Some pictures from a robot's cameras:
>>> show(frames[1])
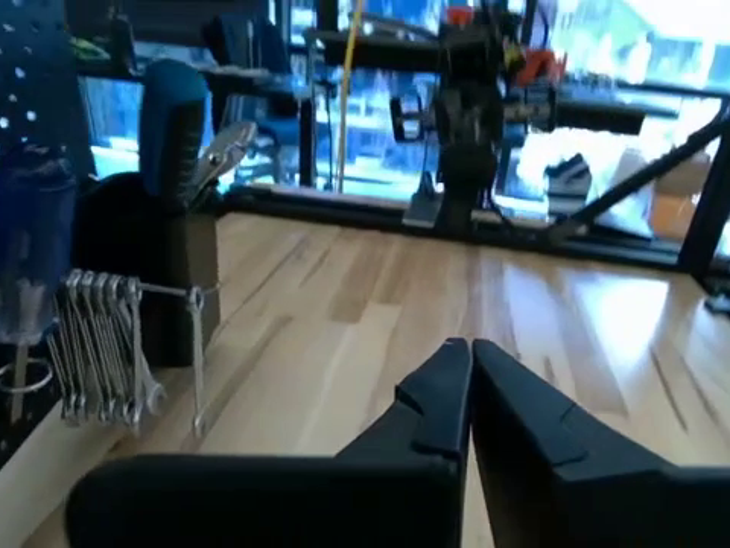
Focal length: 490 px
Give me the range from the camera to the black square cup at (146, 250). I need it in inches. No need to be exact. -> 14 inches or so.
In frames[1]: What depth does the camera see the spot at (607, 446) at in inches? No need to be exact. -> The spot at (607, 446) sits about 2 inches away.
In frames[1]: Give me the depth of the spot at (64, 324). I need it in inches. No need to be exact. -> 13 inches, roughly.
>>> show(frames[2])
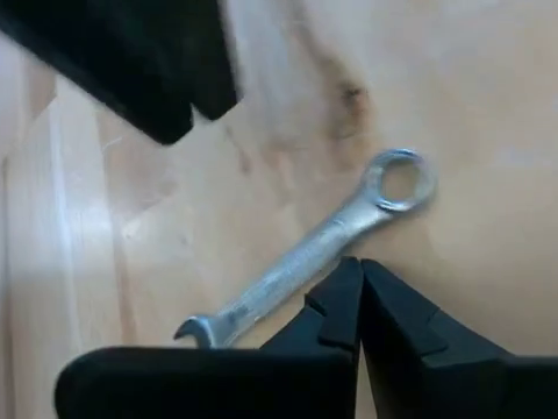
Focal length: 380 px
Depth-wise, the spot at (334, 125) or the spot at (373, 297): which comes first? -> Closer: the spot at (373, 297)
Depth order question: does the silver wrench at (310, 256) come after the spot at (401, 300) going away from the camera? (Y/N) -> Y
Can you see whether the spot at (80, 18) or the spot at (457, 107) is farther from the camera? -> The spot at (457, 107), by depth.
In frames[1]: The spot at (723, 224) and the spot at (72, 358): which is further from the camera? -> The spot at (723, 224) is the farther one.
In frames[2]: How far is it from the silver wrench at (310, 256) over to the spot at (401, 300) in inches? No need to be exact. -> They're about 2 inches apart.
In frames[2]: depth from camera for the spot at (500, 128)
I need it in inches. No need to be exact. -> 4 inches from the camera.
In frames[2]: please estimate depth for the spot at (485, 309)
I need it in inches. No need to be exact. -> Roughly 4 inches from the viewpoint.
